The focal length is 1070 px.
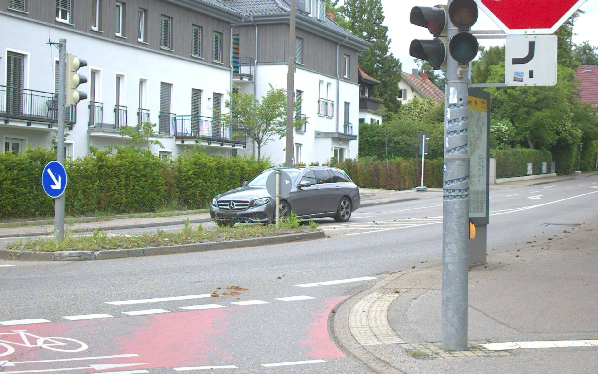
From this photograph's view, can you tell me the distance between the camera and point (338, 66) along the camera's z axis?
214 feet

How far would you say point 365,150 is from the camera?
69474 millimetres

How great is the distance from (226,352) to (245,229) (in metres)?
12.7

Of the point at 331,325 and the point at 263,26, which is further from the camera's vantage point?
the point at 263,26

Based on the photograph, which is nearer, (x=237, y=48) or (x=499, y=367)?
(x=499, y=367)

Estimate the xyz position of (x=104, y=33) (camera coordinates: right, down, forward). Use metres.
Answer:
(-7.79, -5.98, 43.08)

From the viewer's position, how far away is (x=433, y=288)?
13.3 metres

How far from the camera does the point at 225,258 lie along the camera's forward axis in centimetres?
1747

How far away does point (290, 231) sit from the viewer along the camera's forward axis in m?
21.9

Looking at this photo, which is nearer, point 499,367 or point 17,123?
point 499,367

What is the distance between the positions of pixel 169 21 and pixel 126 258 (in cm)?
3186

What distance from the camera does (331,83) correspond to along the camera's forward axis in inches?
2529

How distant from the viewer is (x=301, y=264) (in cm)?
1675

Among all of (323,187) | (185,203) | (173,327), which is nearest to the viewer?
(173,327)

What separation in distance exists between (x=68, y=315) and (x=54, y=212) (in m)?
20.6

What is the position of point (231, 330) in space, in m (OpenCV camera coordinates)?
(-0.63, 1.40, 10.26)

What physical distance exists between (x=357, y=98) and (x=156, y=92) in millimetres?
23427

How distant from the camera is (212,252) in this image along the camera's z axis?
18753 millimetres

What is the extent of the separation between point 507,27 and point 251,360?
3437mm

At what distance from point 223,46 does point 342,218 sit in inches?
984

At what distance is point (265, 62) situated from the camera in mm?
59730

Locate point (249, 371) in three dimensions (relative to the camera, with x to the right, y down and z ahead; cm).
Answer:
(-36, 143, 815)

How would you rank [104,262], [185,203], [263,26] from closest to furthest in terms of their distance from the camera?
[104,262]
[185,203]
[263,26]
